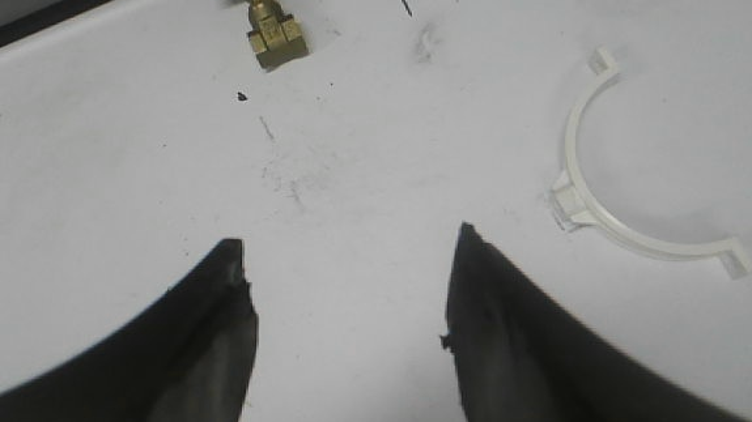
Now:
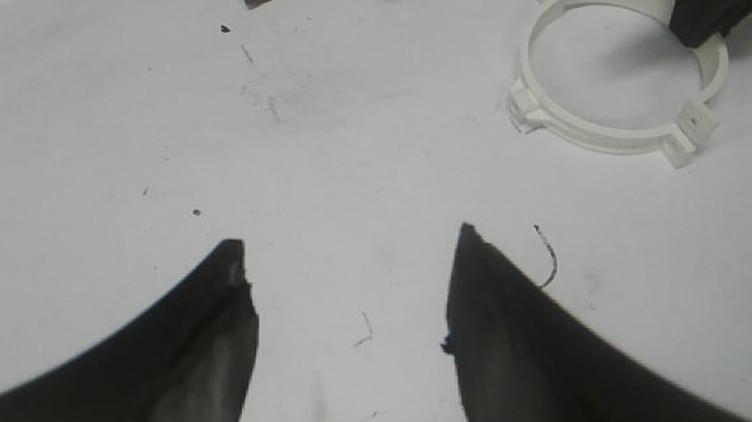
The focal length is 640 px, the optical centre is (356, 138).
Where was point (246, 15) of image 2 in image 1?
[264, 78]
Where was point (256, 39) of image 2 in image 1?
[276, 109]
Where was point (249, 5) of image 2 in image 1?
[266, 68]
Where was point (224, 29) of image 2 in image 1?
[240, 97]
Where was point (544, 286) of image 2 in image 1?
hidden
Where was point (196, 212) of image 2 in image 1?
hidden
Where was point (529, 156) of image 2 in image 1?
[573, 262]
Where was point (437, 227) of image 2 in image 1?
hidden
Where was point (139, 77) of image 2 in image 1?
[154, 155]
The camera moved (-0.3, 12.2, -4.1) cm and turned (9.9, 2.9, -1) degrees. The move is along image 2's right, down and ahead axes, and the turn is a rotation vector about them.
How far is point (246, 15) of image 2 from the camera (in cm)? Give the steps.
Same point in image 1: (264, 78)
Lens distortion: small
With the camera's turn undone = (264, 78) rotated by (-9.9, -2.9, 1) degrees = (231, 187)
Parallax in y = 187 - 15 = 172 px
Pixels from centre = 187 - 138 = 49 px
Depth = (focal length · move down - pixels from centre · move ahead) / parallax = (640 · 12.2 - 49 · (-4.1)) / 172 = (7808 - (-200.9)) / 172 = 8008.9 / 172 = 46.6 cm
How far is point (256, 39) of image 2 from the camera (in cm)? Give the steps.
Same point in image 1: (276, 109)
Lens distortion: small
With the camera's turn undone = (276, 109) rotated by (-9.9, -2.9, 1) degrees = (242, 219)
Parallax in y = 219 - 39 = 180 px
Pixels from centre = 219 - 138 = 81 px
Depth = (focal length · move down - pixels from centre · move ahead) / parallax = (640 · 12.2 - 81 · (-4.1)) / 180 = (7808 - (-332.1)) / 180 = 8140.1 / 180 = 45.2 cm
